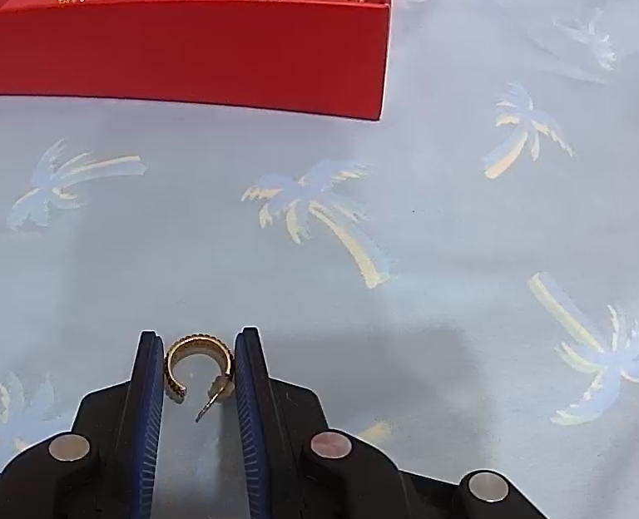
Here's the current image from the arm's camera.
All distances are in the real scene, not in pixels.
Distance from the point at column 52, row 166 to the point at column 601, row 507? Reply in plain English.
About 21.1 cm, straight-line.

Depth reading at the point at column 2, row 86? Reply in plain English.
19.6 cm.

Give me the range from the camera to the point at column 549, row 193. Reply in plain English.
The camera is 16.9 cm from the point at column 549, row 193.

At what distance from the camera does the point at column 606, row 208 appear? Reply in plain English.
Around 16.5 cm.

